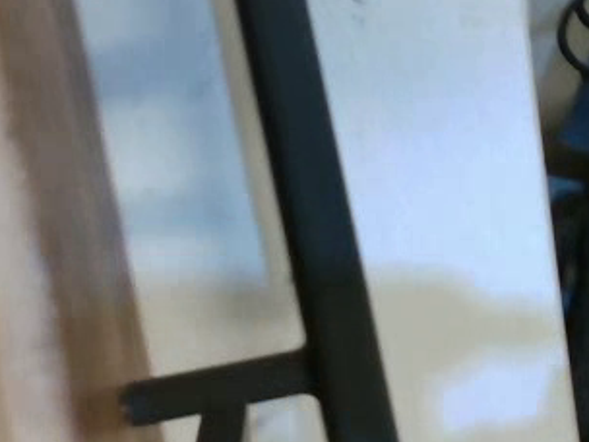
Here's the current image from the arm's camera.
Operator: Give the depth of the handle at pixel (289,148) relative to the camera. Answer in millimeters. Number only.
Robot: 241
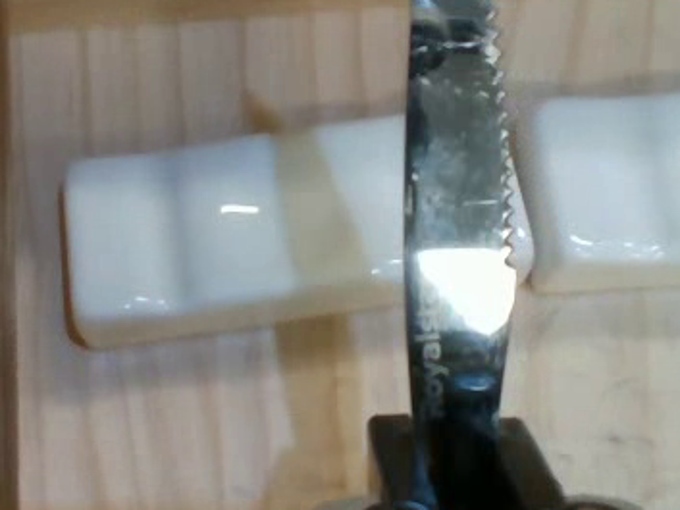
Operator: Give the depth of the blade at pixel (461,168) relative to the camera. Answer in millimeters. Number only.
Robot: 170
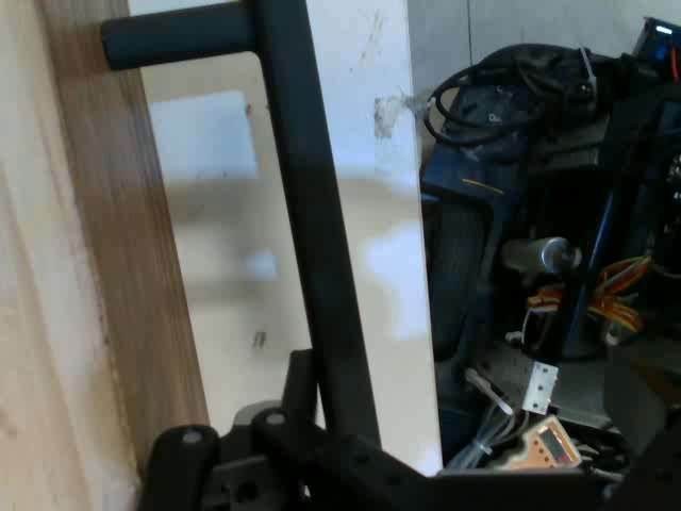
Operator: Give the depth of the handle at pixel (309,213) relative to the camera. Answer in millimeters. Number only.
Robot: 163
